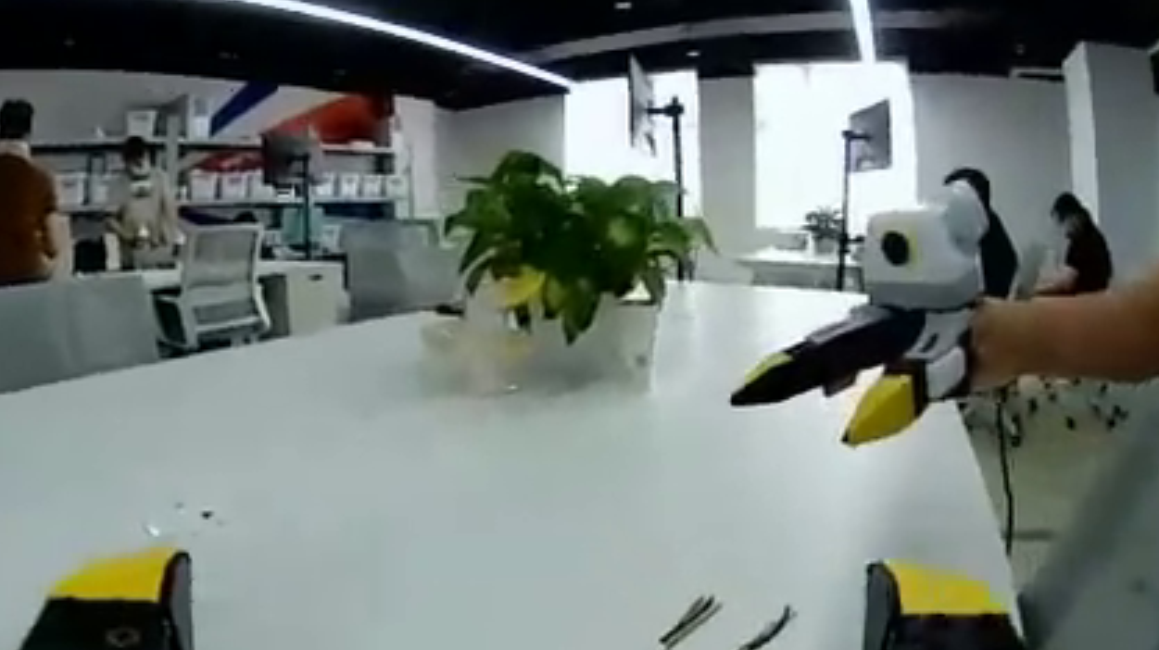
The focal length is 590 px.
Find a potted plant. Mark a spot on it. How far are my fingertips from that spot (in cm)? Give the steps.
Where the fingertips would meet: at (525, 520), depth ≈ 12.4 cm
Potted plant: at (579, 254), depth ≈ 78.3 cm
Forward = object depth - fingertip depth = 78.3 - 12.4 = 65.9 cm
Right of the fingertips ≈ 5.9 cm
Down from the fingertips ≈ -10.4 cm
Straight-line distance = √(forward² + right² + down²) = √(65.9² + 5.9² + (-10.4)²) = 67.0 cm
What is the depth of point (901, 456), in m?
0.503
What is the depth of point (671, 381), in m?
0.828
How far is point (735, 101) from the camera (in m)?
5.524
